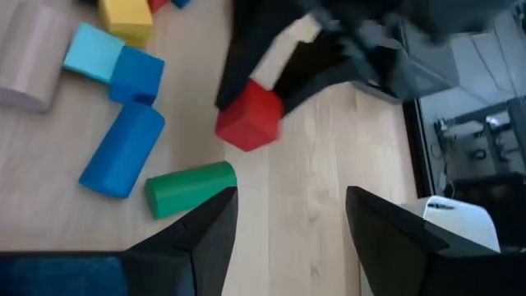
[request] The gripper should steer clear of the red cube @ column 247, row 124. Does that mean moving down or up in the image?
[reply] down
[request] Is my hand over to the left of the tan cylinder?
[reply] no
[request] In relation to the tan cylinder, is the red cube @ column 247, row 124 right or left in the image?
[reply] right
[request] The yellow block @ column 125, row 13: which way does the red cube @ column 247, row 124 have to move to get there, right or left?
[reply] left
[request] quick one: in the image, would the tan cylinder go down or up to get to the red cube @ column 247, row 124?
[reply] down
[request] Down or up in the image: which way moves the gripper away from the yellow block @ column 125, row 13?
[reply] down
